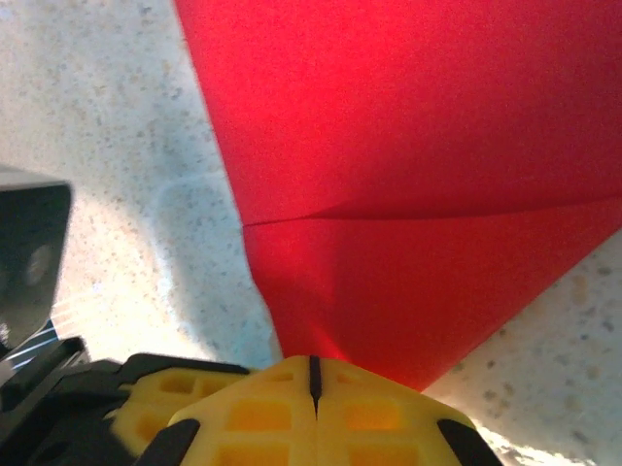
**Give me the range from the camera to point x=44, y=71.**
212 mm

**Is the camera closer to point x=209, y=134 than to point x=570, y=249?**
no

**How far into the scene is point x=481, y=361, counting from the camera?**
76 mm

**Checking: how far is point x=217, y=358 from my camera right now?**
169 mm

